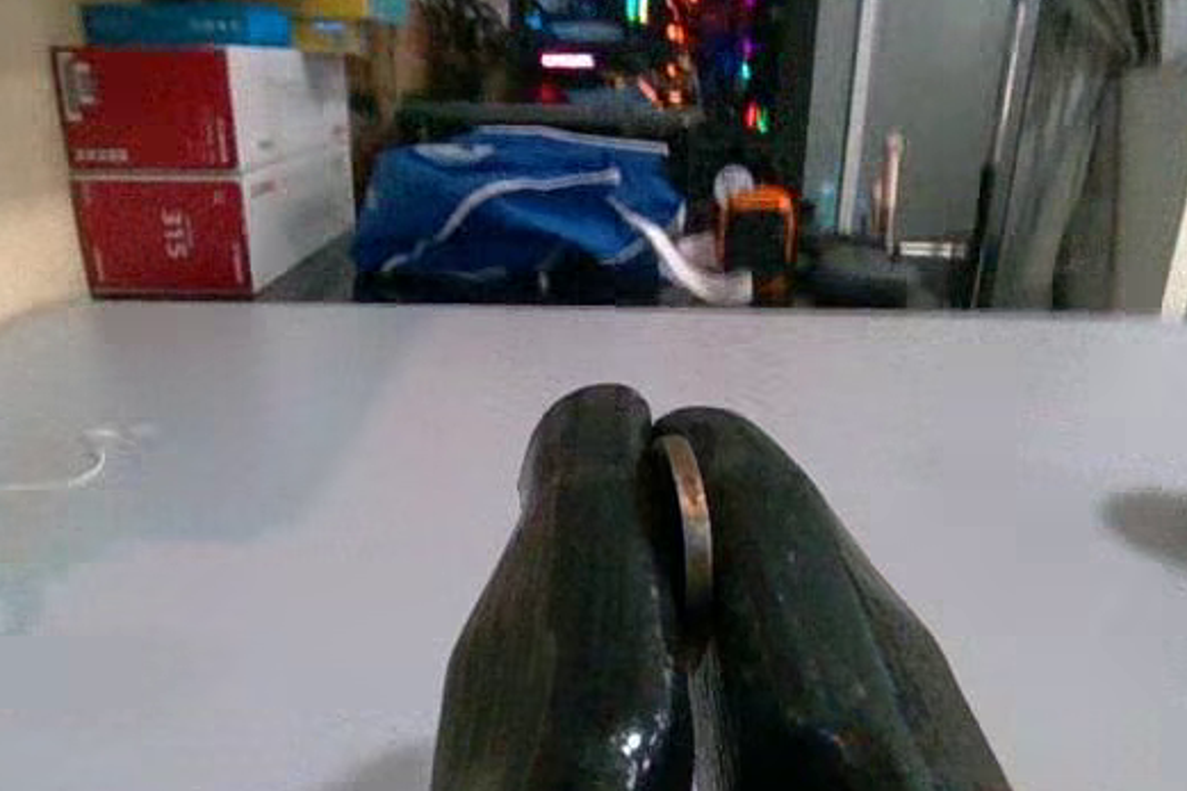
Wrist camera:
the red box at (222, 108) - width (inches) ... 3.9
